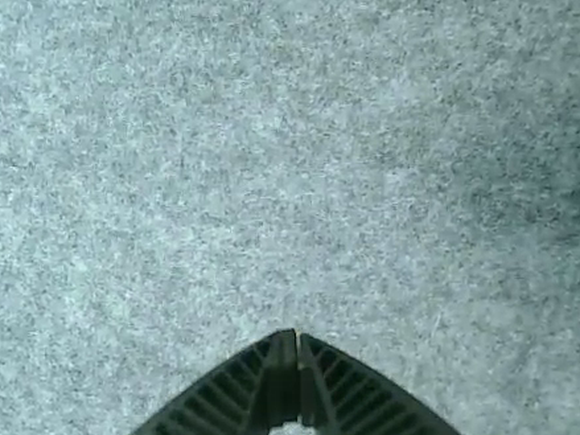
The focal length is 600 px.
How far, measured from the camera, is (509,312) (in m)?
0.194

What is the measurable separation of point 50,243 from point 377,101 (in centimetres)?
14.3

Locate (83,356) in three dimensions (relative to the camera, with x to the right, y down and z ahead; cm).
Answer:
(-8.3, 5.7, 24.7)

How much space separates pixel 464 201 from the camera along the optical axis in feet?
0.645

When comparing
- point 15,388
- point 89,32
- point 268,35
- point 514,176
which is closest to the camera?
point 514,176

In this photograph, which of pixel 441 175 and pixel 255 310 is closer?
pixel 441 175

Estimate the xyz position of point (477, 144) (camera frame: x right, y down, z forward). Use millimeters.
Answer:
(62, -24, 194)

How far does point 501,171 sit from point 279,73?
0.084 metres

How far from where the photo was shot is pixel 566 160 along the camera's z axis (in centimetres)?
18.6

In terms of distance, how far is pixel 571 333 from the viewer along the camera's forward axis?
18.8cm

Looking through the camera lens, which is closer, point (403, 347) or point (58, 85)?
point (403, 347)

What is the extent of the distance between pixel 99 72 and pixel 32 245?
0.248 feet

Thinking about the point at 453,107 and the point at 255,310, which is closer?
the point at 453,107

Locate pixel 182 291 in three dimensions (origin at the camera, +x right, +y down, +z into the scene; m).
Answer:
(-0.041, 0.029, 0.232)

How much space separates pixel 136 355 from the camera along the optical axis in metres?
0.240

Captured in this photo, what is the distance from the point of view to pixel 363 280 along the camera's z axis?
8.25 inches

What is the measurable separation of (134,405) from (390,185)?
13.5cm

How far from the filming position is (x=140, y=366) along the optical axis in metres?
0.240

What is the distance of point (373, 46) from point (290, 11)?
32 mm

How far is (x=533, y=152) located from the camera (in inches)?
7.45

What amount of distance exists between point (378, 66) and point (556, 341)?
10.9 cm

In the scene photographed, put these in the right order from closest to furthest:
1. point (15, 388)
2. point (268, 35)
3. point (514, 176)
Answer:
point (514, 176) → point (268, 35) → point (15, 388)

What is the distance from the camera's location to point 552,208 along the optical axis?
188 millimetres
